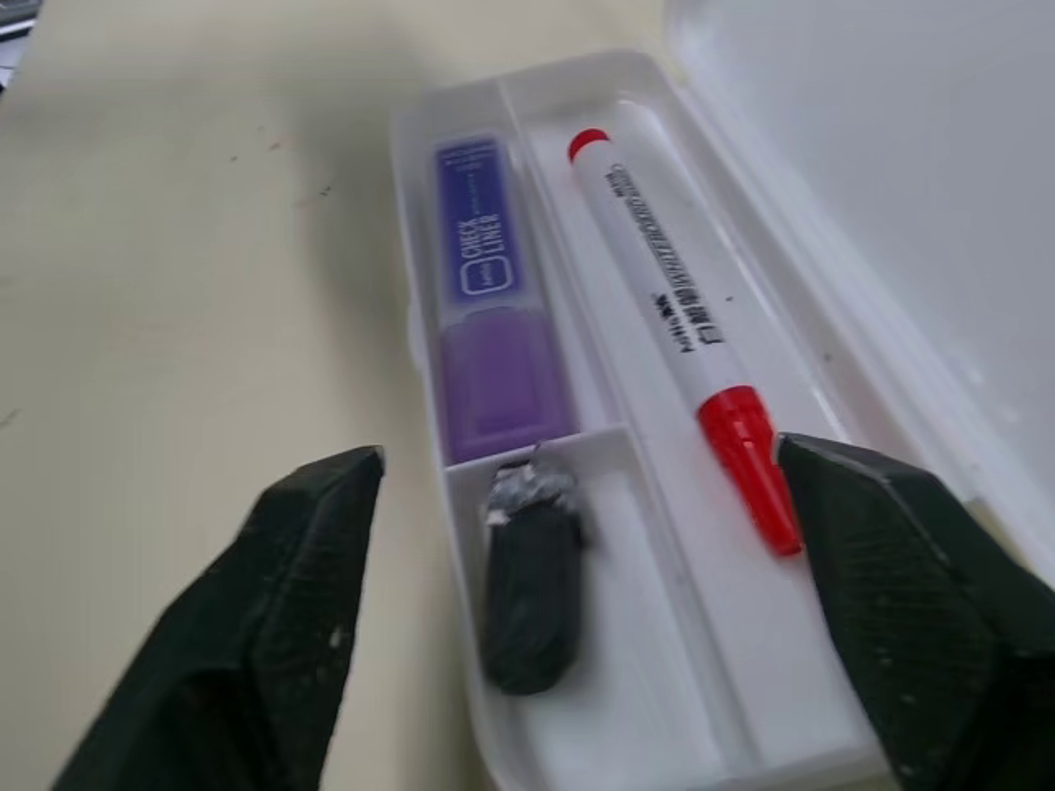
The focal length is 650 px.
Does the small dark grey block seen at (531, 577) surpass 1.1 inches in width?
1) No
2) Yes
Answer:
1)
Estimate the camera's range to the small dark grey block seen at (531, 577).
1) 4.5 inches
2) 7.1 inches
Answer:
1)
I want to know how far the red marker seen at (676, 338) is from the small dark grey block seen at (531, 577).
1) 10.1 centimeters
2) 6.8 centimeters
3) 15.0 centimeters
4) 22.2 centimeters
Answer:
2)
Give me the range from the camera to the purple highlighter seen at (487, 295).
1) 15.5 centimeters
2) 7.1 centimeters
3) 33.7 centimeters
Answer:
1)
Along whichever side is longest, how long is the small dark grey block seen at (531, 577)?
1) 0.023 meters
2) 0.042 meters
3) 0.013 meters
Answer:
2)
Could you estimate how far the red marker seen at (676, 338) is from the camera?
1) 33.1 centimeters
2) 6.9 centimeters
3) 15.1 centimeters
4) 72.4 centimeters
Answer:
3)
